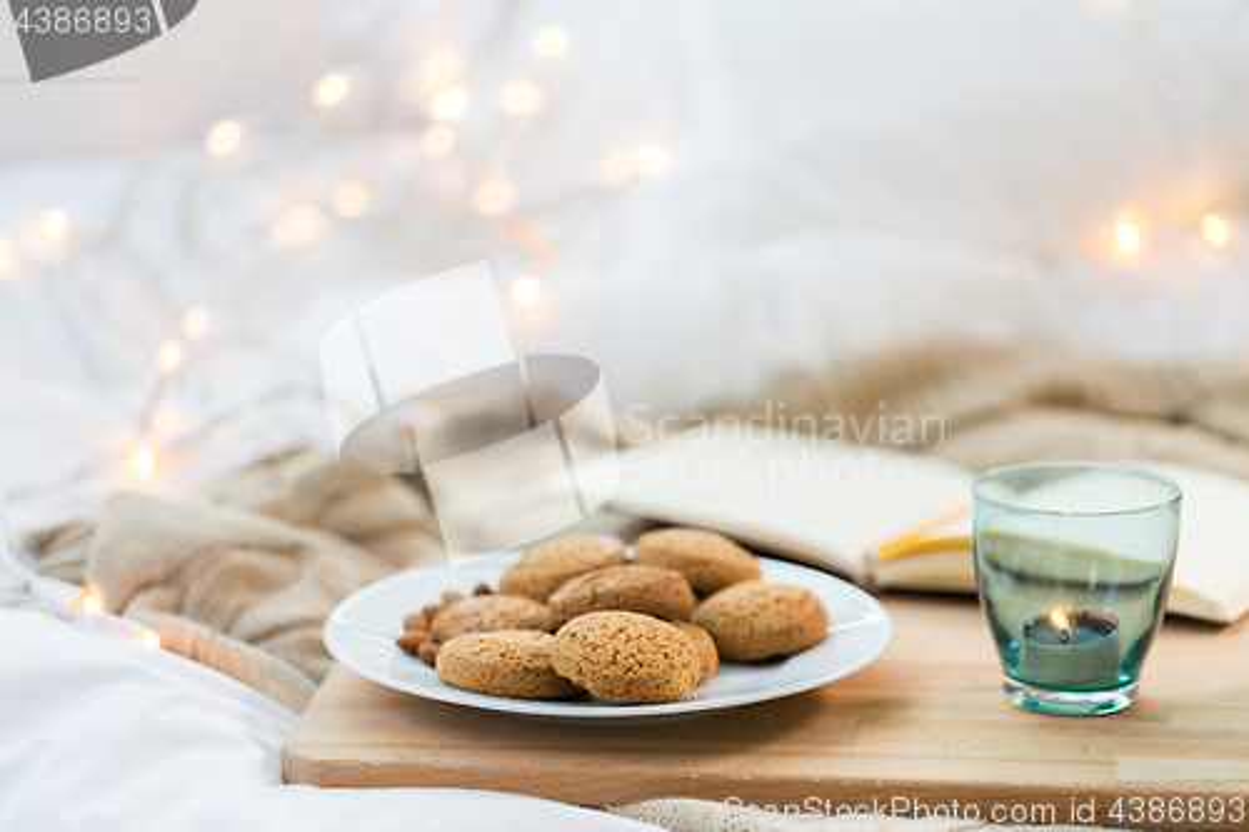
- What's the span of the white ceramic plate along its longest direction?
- I'd say 21.6 cm.
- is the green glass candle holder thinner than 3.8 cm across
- nope
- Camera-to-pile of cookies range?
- It's 61.9 cm away.
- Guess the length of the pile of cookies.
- I'd say 15.9 cm.
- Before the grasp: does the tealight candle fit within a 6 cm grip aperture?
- yep
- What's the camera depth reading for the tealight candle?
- I'd say 63.1 cm.
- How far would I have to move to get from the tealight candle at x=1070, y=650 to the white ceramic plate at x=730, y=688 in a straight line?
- Close to 12.4 cm.
